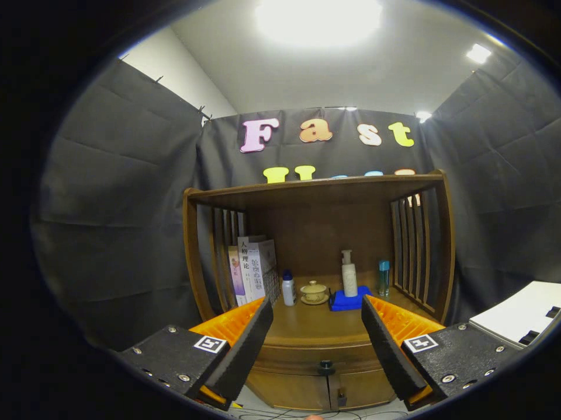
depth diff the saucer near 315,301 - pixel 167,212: -0.40 meters
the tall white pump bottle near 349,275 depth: 0.54 meters
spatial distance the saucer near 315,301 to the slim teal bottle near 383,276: 0.24 meters
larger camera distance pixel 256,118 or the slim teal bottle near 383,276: Pixel 256,118
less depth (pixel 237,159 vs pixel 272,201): Pixel 272,201
